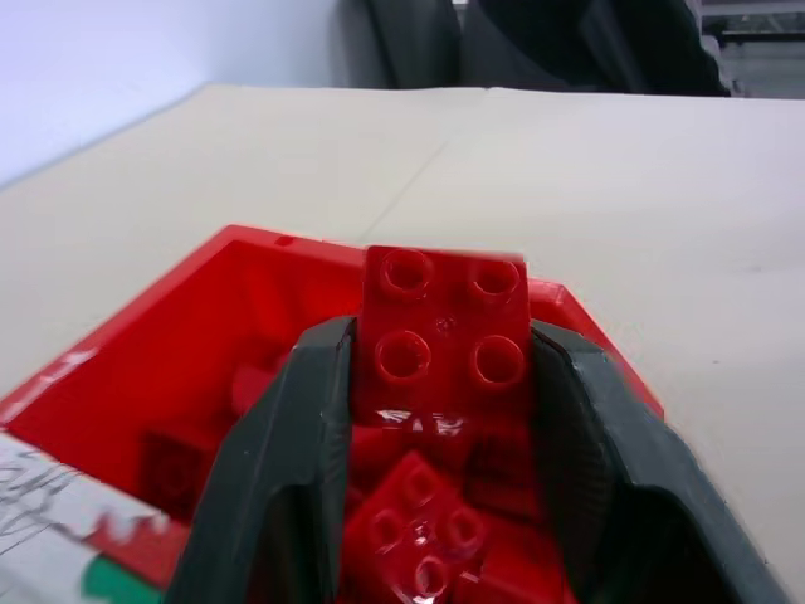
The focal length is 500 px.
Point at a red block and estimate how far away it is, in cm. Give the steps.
Pixel: (411, 537)
Endpoints: (365, 503), (452, 581)
Size in pixels = √((452 − 365)² + (581 − 503)²) = 117 px
Physical size ≈ 3.2 cm
Depth = focal length × physical size ÷ size in pixels = 500 × 3.2 ÷ 117 = 13.7 cm
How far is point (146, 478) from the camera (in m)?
0.18
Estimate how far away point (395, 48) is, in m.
0.87
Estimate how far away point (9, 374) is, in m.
0.27
